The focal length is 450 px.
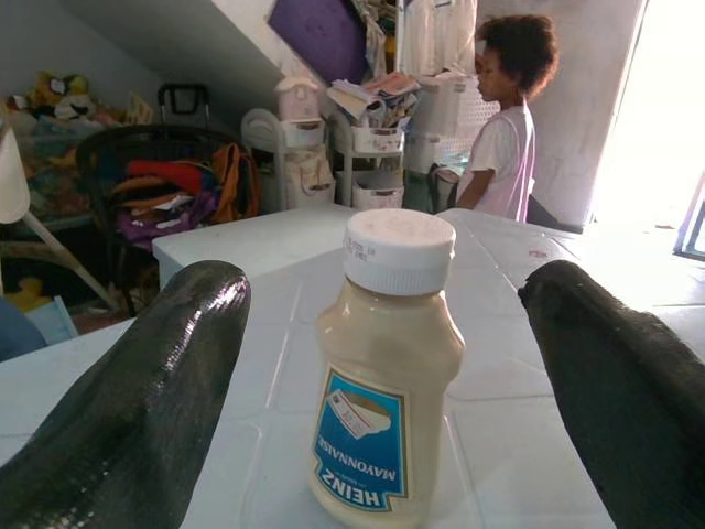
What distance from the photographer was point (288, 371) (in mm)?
285

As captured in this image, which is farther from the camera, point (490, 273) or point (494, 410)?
point (490, 273)

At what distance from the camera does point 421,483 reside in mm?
177

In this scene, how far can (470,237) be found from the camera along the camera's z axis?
57.5 cm

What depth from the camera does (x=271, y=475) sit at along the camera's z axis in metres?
0.210

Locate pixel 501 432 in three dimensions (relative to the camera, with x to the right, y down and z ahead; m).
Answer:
(0.081, 0.094, 0.241)

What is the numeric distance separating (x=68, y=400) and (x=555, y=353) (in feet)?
0.282

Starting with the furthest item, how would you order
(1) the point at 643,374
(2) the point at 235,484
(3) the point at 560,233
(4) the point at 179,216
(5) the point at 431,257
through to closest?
(4) the point at 179,216 > (3) the point at 560,233 > (2) the point at 235,484 > (5) the point at 431,257 > (1) the point at 643,374

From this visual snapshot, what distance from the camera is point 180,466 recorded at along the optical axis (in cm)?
6.9

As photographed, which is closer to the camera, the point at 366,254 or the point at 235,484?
the point at 366,254

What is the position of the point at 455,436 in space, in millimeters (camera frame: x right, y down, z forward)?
(55, 95, 239)

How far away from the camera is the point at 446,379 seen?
0.166 meters

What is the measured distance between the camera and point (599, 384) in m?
0.077

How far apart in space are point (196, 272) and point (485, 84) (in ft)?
4.063

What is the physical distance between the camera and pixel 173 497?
68mm

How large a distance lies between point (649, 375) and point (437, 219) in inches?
4.25

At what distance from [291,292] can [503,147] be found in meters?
0.912
